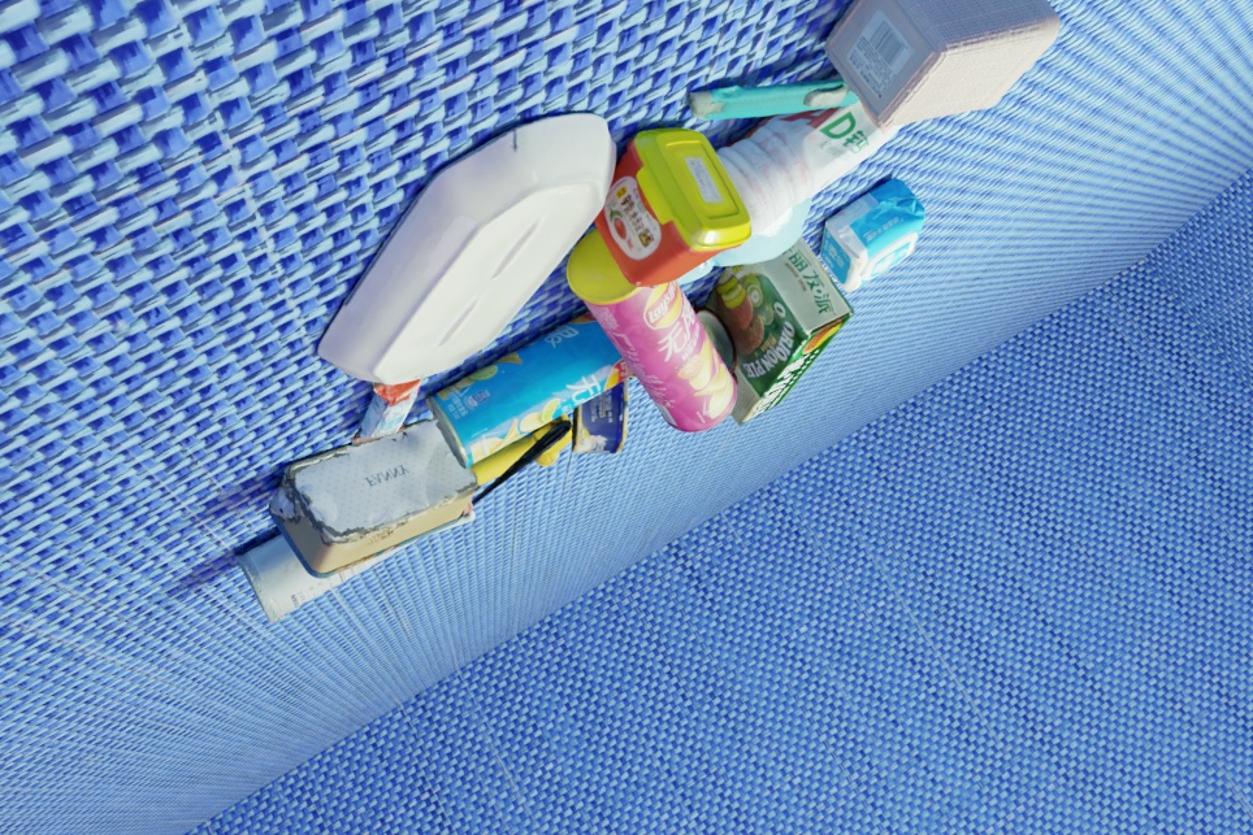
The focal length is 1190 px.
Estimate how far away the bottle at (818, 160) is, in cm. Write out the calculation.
Edge pixels: (750, 218), (899, 128)
Actual size parallel to the image plane ≈ 12.9 cm
Size in pixels = √((899 - 750)² + (218 - 128)²) = 174 px
Depth = focal length · actual size / size in pixels = 1190 · 12.9 / 174 = 88.2 cm
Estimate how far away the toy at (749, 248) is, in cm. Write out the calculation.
Edge pixels: (681, 286), (810, 206)
Actual size parallel to the image plane ≈ 12.6 cm
Size in pixels = √((810 - 681)² + (286 - 206)²) = 152 px
Depth = focal length · actual size / size in pixels = 1190 · 12.6 / 152 = 98.6 cm
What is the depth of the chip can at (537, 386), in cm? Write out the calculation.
Edge pixels: (444, 436), (614, 346)
Actual size parallel to the image plane ≈ 16.4 cm
Size in pixels = √((614 - 444)² + (436 - 346)²) = 192 px
Depth = focal length · actual size / size in pixels = 1190 · 16.4 / 192 = 101.6 cm
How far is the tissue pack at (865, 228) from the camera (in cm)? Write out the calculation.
Edge pixels: (825, 266), (920, 200)
Actual size parallel to the image plane ≈ 12.1 cm
Size in pixels = √((920 - 825)² + (266 - 200)²) = 116 px
Depth = focal length · actual size / size in pixels = 1190 · 12.1 / 116 = 124.1 cm
